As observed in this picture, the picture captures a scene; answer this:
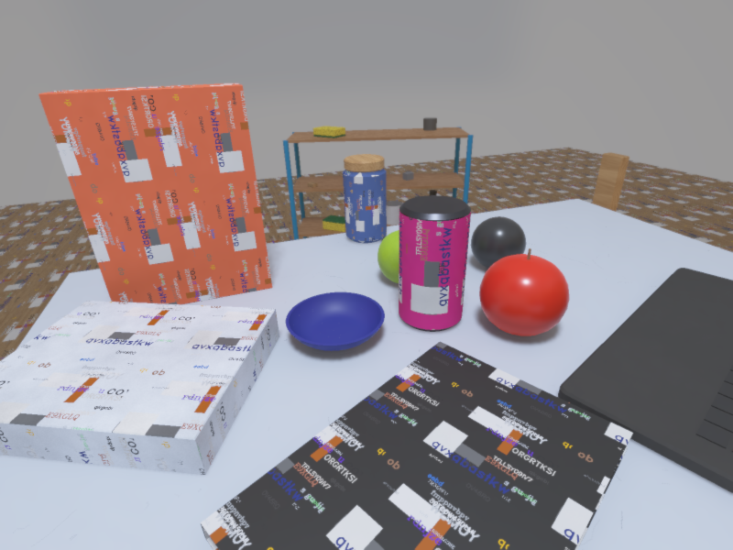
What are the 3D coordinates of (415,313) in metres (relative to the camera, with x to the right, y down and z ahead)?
(0.048, 0.038, 0.408)

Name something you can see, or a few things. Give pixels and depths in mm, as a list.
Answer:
- box (134, 384): 307 mm
- bowl (334, 320): 432 mm
- jar (365, 198): 590 mm
- ball (497, 240): 495 mm

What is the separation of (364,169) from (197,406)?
1.276 feet

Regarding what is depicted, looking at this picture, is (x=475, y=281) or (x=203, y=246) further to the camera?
(x=475, y=281)

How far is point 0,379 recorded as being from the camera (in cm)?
31.6

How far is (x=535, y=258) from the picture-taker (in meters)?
0.386

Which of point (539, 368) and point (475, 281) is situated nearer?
point (539, 368)

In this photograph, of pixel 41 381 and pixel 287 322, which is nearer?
pixel 41 381

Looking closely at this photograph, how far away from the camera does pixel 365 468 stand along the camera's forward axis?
25.9 cm

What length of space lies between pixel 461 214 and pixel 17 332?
2512mm

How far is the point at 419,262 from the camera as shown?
38.2 cm

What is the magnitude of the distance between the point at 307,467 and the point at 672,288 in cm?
43.1

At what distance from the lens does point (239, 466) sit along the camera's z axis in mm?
281

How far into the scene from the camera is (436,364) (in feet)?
1.139

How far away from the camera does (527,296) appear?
14.29 inches

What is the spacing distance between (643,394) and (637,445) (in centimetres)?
4.4

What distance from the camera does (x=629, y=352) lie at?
14.10 inches

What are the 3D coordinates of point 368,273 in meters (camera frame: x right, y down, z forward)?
(0.003, -0.002, 0.535)
